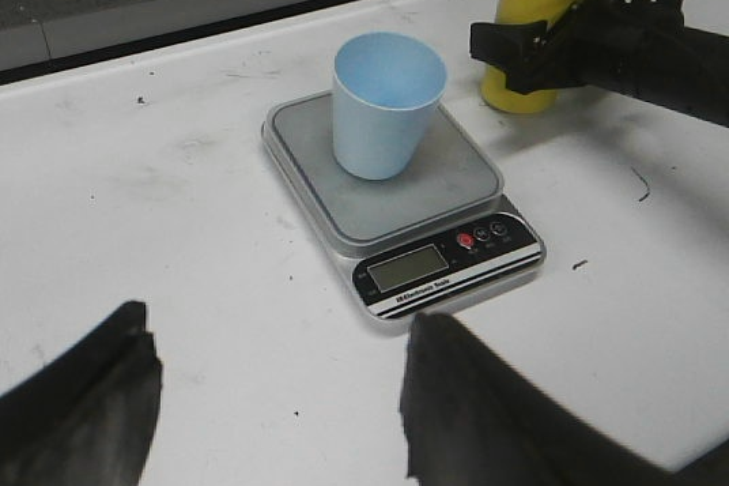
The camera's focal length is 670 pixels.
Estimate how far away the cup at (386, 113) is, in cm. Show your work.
Physical span ≈ 10.0 cm
Edge pixels: (381, 178), (393, 33)
Span in the image = sqrt((393 - 381)^2 + (178 - 33)^2) = 145 px
Distance = focal length * physical span / span in the image = 670 * 10.0 / 145 = 46.2 cm
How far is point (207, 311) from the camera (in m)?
0.448
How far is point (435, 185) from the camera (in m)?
0.485
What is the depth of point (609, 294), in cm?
47.8
